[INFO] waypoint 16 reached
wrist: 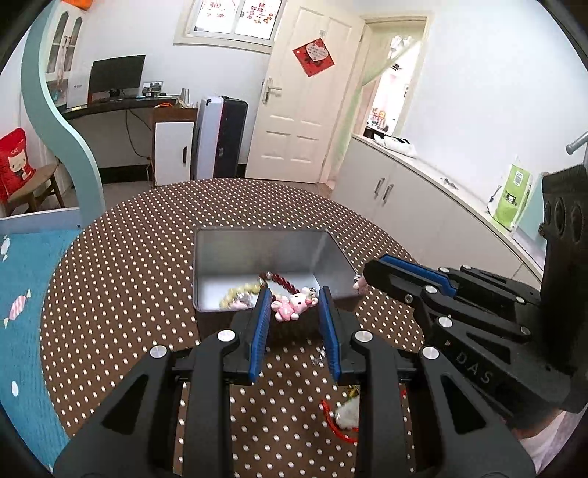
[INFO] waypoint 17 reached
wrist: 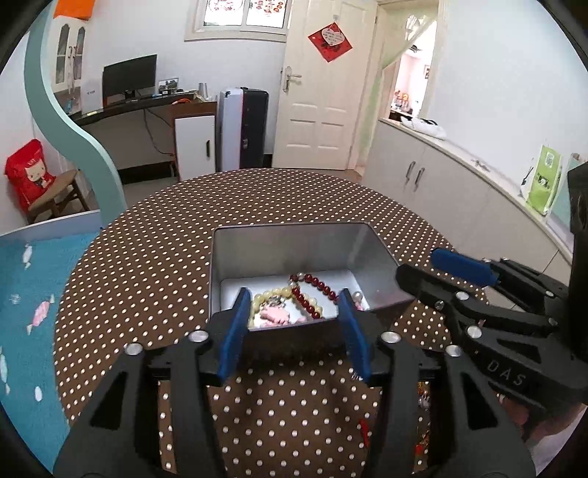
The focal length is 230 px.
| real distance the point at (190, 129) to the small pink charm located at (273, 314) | 142.4cm |
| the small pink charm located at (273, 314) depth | 19.0cm |
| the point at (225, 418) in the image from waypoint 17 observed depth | 11.7cm |
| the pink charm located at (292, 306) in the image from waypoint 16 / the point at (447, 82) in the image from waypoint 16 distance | 169.9cm |
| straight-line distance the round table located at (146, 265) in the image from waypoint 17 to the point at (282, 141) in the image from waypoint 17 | 201.6cm |
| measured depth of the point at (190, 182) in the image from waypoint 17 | 36.6cm |
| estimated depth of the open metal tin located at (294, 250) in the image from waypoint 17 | 20.8cm |
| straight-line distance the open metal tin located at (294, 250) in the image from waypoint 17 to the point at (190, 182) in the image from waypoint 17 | 26.7cm |
